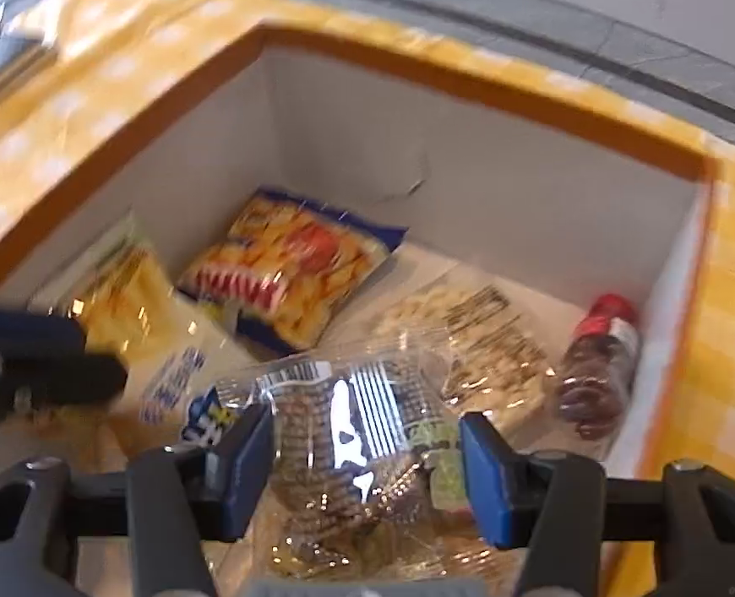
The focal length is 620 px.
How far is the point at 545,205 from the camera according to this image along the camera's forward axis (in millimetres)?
266

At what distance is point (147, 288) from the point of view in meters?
0.232

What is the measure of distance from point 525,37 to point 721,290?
41.73 inches

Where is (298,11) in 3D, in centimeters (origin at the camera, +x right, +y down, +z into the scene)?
(-5.9, -24.4, 49.9)

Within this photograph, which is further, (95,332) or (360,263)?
(360,263)

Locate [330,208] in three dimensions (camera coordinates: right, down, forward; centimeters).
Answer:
(-1.8, -4.5, 31.5)

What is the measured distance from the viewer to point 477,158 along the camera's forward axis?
0.877 feet

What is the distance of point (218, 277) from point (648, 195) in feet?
0.605

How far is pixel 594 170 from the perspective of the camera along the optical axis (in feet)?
0.792

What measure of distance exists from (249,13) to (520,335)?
0.388 meters

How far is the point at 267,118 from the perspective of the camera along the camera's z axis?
0.998 feet

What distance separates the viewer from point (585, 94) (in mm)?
421

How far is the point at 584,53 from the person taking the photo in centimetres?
118.1

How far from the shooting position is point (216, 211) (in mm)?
299

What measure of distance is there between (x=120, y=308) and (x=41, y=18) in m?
0.467

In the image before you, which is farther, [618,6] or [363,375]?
[618,6]

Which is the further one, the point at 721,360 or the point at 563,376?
the point at 721,360
